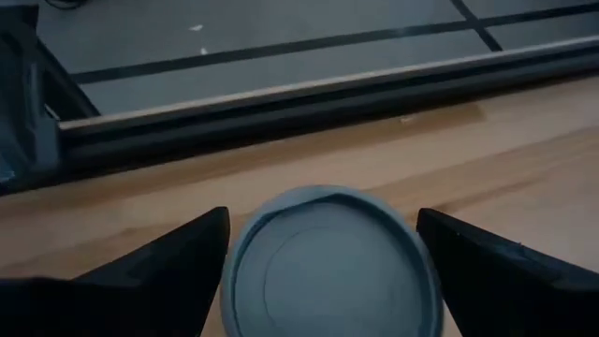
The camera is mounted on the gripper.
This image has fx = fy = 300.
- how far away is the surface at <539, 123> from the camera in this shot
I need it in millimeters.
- It's 198 mm away.
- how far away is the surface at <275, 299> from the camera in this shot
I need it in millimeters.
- It's 87 mm away.
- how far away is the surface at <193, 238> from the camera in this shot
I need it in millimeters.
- It's 77 mm away.
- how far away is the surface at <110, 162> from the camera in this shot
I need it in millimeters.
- It's 153 mm away.
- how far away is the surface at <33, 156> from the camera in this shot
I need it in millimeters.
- It's 129 mm away.
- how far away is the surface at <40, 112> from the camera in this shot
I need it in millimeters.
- It's 135 mm away.
